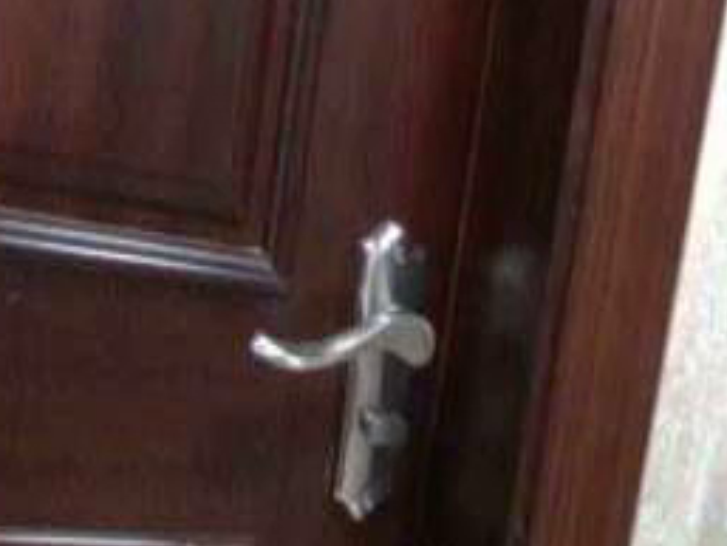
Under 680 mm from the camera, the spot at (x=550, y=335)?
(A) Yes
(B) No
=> A
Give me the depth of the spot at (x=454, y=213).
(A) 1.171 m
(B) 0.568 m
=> B
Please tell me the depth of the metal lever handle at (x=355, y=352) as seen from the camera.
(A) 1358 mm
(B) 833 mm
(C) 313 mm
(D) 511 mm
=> D
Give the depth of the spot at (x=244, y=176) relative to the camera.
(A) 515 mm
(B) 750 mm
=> A
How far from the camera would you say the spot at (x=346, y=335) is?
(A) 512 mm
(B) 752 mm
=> A
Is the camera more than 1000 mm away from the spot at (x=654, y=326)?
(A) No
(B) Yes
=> A
